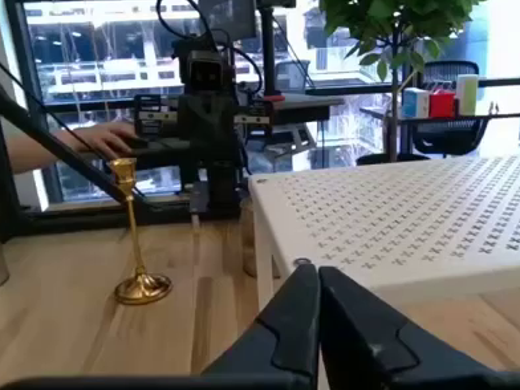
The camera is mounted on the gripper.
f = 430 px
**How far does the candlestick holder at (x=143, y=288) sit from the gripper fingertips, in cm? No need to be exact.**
Right now, the candlestick holder at (x=143, y=288) is 45 centimeters from the gripper tips.

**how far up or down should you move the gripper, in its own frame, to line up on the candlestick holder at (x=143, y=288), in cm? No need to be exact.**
The gripper's vertical error to the candlestick holder at (x=143, y=288), expressed in its own frame, is 21 centimeters down.

